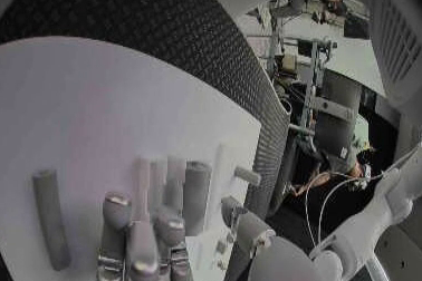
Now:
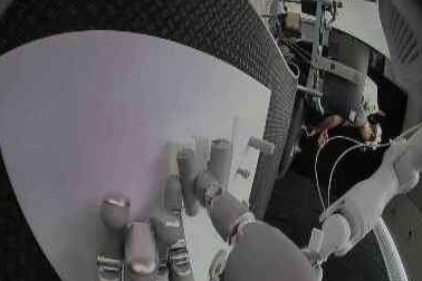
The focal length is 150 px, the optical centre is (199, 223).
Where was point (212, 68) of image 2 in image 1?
[195, 89]
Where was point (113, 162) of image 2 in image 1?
[78, 170]
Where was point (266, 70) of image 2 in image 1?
[257, 103]
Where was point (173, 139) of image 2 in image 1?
[145, 157]
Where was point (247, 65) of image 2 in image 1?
[235, 92]
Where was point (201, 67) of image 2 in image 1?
[183, 86]
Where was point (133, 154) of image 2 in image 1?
[100, 165]
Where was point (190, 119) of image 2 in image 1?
[167, 138]
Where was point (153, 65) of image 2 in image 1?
[129, 77]
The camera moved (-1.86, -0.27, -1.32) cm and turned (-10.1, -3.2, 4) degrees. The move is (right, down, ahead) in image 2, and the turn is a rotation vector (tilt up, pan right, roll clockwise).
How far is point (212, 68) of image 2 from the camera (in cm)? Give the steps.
In image 1: (195, 89)
Lens distortion: too large to triangulate
Depth: about 12.1 cm
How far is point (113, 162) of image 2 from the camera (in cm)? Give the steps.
In image 1: (78, 170)
Lens distortion: too large to triangulate
Depth: about 8.8 cm
